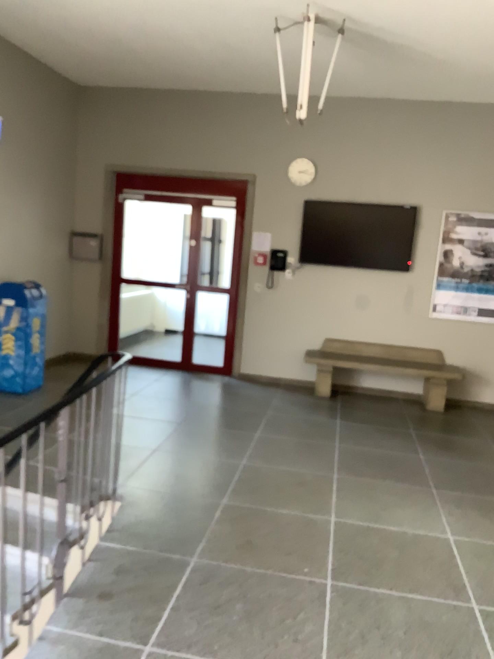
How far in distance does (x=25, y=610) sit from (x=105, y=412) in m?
0.94

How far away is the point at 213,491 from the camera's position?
3.61m

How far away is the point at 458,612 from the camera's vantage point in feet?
8.46

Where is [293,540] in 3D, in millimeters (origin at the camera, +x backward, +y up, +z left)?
(-3082, -1210, -262)

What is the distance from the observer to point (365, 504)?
11.8 ft

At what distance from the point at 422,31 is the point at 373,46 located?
0.52 m

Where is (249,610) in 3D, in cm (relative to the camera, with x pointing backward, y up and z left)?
(-247, -128, -2)

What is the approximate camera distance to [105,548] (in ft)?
9.41

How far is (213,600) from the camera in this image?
2.53m

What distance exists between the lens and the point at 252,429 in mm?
4895

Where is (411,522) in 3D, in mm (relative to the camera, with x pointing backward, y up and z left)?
(-3400, -1225, -1014)

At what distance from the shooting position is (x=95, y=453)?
111 inches

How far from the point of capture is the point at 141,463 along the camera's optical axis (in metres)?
3.96

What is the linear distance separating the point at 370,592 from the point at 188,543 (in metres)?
0.97

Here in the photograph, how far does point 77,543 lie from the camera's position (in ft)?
8.78
